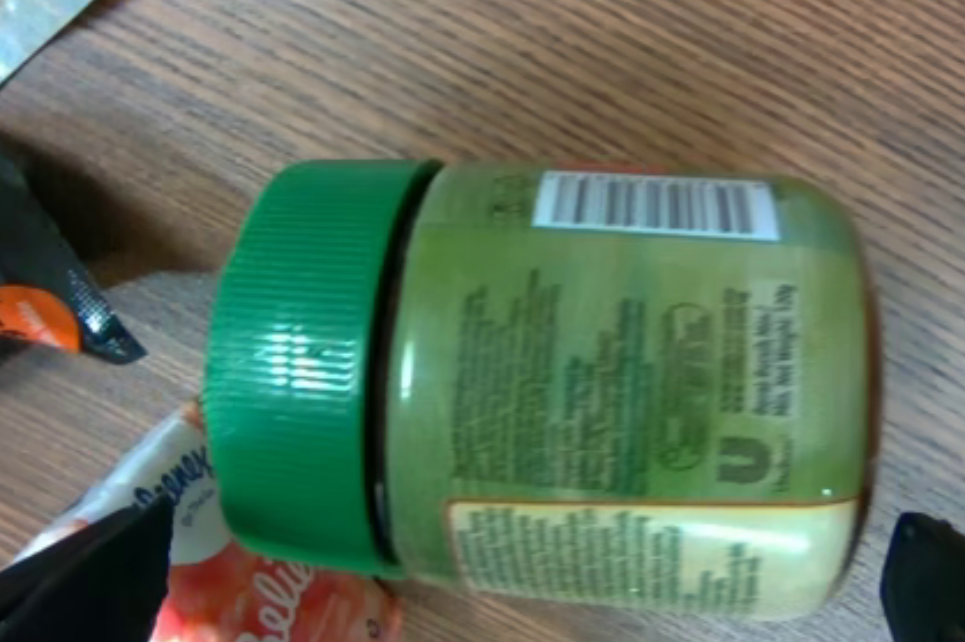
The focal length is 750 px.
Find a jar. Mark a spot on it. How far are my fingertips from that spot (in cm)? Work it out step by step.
Where the fingertips would meet: pixel (522, 548), depth ≈ 9.5 cm
Jar: pixel (539, 389), depth ≈ 8.1 cm
Ahead = object depth - fingertip depth = 8.1 - 9.5 = -1.4 cm
Right of the fingertips ≈ 0.2 cm
Down from the fingertips ≈ -2.2 cm
Straight-line distance = sqrt(ahead^2 + right^2 + down^2) = sqrt((-1.4)^2 + 0.2^2 + (-2.2)^2) = 2.6 cm
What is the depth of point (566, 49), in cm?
13.9
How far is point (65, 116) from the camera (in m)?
0.156
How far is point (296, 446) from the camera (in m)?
0.087
